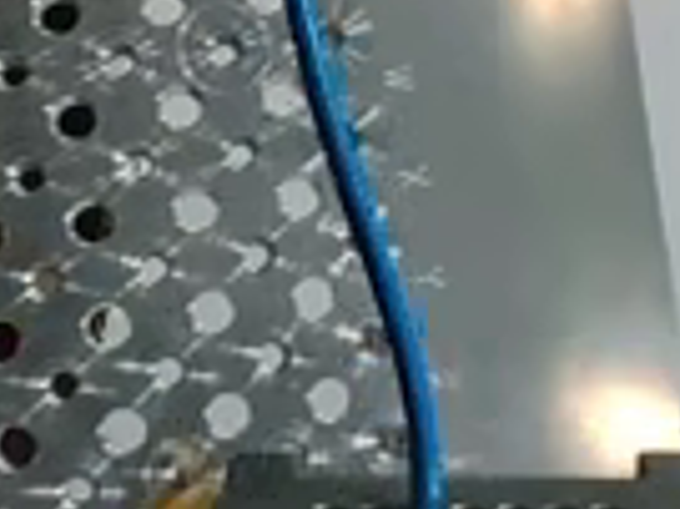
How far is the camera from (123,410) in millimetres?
287

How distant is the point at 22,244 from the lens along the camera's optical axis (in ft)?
0.943

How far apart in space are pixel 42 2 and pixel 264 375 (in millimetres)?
81

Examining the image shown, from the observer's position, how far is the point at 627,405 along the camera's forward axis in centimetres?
29.8

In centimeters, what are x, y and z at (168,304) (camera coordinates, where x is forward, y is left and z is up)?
(29.0, 3.2, -1.0)

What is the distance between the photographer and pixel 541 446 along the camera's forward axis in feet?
0.969

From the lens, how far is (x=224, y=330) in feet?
0.953

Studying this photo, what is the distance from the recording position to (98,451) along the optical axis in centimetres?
28.6

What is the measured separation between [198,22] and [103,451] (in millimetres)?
83

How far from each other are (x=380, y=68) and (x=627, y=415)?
0.084 m

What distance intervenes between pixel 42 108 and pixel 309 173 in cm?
5.1

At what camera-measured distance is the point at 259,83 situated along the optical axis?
295 millimetres

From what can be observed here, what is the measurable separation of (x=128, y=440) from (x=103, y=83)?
6.7 cm

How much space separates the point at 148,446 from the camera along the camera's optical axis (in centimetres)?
28.7

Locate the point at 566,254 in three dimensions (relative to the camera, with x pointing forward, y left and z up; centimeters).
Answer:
(29.9, -4.5, 0.0)

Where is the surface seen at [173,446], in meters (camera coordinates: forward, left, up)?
(0.287, 0.031, -0.036)

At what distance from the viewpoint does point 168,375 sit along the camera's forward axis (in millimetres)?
289
